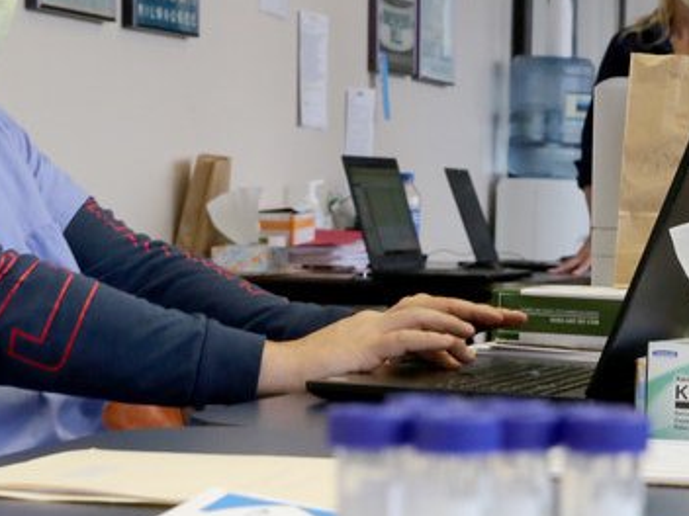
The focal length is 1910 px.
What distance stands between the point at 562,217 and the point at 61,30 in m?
2.57

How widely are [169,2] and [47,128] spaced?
20.5 inches

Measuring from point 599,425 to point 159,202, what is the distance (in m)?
3.44

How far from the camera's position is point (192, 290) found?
227 cm

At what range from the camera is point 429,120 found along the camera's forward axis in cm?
534

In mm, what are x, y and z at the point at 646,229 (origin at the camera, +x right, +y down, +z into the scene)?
(350, -34, 2201)

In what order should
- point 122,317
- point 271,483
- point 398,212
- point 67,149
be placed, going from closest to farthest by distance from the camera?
point 271,483 < point 122,317 < point 67,149 < point 398,212

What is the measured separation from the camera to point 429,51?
5.32 meters

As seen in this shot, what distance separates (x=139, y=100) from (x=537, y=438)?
3.37 m

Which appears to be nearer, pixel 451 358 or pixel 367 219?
pixel 451 358

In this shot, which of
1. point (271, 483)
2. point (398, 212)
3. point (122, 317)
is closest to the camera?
point (271, 483)

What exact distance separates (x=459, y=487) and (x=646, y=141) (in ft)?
5.83

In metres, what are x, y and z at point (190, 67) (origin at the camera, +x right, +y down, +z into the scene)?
(-0.31, -0.39, 4.04)

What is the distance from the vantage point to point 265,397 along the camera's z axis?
1.79 meters

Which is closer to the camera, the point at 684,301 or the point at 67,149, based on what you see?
the point at 684,301

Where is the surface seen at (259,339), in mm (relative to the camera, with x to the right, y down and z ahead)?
(-78, 75, 1780)

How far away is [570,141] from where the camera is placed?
5.92 m

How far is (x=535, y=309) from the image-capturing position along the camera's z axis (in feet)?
6.61

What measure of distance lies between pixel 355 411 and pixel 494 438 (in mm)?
38

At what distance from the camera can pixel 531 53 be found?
6022mm

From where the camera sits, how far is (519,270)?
415 centimetres

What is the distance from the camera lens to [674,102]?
2231 mm

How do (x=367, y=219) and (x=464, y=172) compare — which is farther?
(x=464, y=172)
